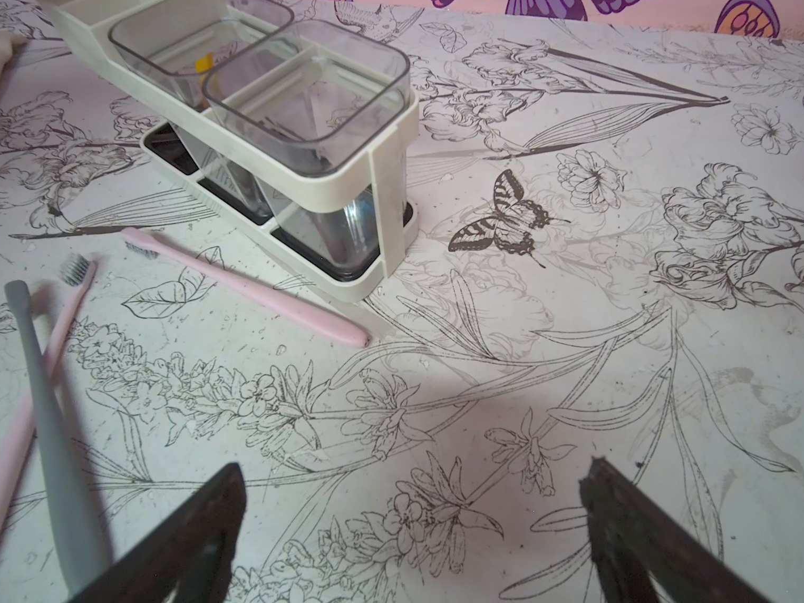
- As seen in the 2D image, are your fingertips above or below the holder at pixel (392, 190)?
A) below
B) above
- A)
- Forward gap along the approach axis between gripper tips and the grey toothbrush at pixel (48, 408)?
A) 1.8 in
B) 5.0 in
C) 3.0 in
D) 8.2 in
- C)
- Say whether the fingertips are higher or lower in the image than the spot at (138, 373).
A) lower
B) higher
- A)
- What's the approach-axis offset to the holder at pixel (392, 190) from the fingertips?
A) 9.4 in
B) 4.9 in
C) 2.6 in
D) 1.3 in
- B)
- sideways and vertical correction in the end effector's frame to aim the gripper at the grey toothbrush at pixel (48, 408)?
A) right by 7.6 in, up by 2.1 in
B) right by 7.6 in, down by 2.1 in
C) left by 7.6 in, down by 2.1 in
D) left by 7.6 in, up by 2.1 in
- C)
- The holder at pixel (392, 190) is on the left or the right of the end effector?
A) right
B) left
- B)
